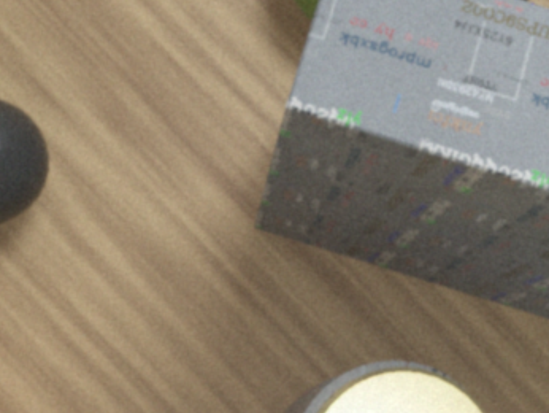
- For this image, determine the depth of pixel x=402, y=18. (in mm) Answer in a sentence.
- Pixel x=402, y=18 sits about 366 millimeters away.
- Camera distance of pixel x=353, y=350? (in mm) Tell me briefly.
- 566 millimeters, roughly.
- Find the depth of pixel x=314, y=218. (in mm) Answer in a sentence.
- It's 507 millimeters away.
